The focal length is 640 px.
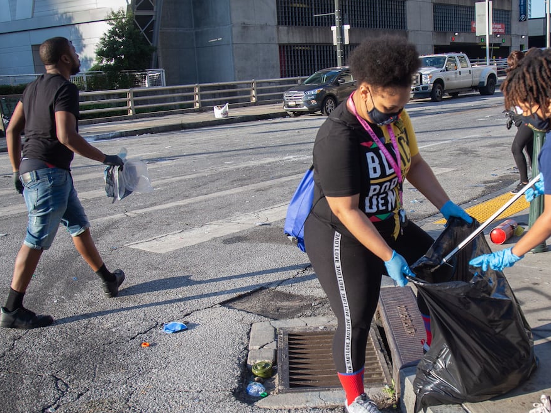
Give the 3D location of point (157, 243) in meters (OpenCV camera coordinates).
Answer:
(-1.22, 0.39, 6.78)

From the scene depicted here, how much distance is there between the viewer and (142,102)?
27.9 meters

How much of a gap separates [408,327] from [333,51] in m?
38.6

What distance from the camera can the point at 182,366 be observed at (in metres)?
3.99

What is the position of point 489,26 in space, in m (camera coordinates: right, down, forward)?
(9.31, -7.85, 27.45)

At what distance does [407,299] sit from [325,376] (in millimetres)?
1079

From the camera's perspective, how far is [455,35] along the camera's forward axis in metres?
51.5

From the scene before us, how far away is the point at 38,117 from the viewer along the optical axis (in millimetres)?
4647

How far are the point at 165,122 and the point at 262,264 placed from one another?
57.4 feet

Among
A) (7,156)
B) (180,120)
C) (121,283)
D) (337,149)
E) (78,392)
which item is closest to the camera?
(337,149)

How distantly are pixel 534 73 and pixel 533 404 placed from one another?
61.5 inches

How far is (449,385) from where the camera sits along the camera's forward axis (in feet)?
9.79

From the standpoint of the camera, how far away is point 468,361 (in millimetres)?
2914

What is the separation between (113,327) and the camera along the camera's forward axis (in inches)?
183

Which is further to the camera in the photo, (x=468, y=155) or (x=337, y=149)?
(x=468, y=155)

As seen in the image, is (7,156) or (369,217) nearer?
(369,217)

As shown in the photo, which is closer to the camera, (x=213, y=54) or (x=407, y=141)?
(x=407, y=141)

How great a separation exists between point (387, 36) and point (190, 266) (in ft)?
11.7

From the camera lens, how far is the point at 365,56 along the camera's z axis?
110 inches

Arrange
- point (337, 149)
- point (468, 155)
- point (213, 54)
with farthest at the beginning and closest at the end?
point (213, 54) > point (468, 155) > point (337, 149)

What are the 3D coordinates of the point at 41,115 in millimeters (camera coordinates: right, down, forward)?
(-1620, -628, 4630)

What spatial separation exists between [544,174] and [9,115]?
67.5 ft

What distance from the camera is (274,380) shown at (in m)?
3.81
